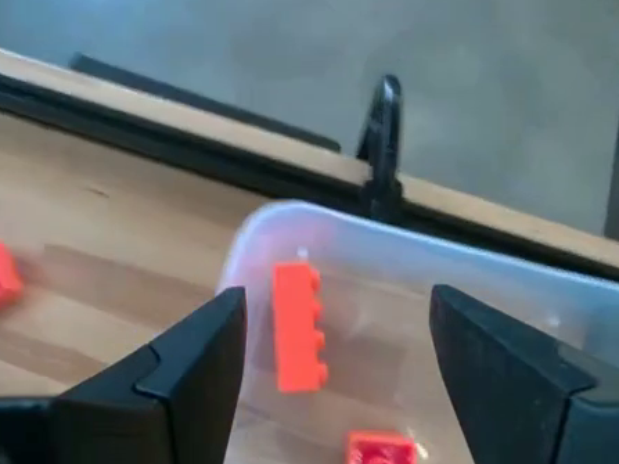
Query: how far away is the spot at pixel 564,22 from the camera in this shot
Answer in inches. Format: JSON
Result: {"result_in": 52.2}
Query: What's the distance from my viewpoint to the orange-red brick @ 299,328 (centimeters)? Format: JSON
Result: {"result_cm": 23.0}
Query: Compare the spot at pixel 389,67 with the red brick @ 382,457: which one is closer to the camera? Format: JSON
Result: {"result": "red brick @ 382,457"}
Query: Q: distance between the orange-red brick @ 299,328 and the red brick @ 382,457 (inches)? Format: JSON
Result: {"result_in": 2.9}
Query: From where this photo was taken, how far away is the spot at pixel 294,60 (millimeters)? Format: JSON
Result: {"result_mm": 1247}
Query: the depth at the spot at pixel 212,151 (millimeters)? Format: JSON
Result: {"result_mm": 276}
